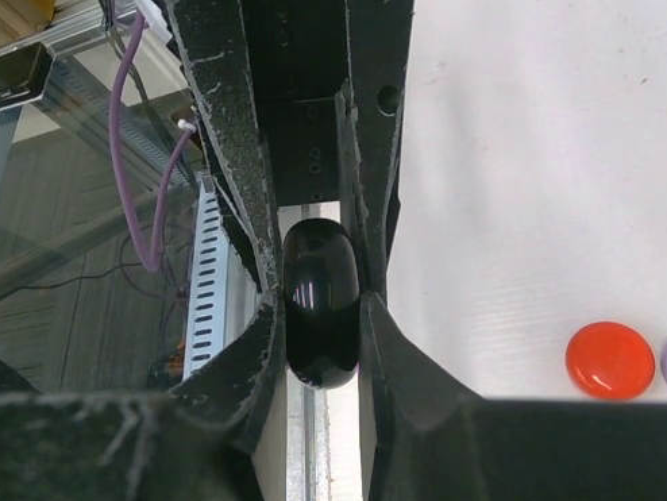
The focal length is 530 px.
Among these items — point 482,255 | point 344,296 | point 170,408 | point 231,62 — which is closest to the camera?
point 170,408

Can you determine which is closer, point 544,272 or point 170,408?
point 170,408

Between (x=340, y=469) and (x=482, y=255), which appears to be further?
(x=482, y=255)

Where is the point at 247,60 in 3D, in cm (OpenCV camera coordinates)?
(-2.6, -5.7, 15.7)

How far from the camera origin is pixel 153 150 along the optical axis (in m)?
0.621

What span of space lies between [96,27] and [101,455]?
80.7 cm

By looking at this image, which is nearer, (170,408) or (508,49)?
(170,408)

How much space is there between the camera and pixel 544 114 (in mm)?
419

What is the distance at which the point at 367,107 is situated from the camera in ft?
0.531

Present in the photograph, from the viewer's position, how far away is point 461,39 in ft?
1.572

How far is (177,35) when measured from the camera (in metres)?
0.152

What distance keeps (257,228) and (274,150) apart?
0.047m

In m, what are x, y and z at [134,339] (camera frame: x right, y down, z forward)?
(-0.182, 0.081, 0.479)

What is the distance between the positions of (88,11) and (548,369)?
29.30 inches

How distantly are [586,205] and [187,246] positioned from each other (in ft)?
1.133

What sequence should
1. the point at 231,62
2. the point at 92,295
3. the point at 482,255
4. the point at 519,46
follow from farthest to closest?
the point at 92,295
the point at 519,46
the point at 482,255
the point at 231,62

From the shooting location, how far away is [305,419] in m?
0.390

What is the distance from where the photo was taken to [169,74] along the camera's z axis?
653 mm

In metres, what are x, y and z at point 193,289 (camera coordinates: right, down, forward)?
(-0.126, 0.035, 0.474)

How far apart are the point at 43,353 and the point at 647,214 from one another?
57.1cm

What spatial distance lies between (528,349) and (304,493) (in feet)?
0.604

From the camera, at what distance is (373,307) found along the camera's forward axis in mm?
127

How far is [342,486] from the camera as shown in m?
0.360
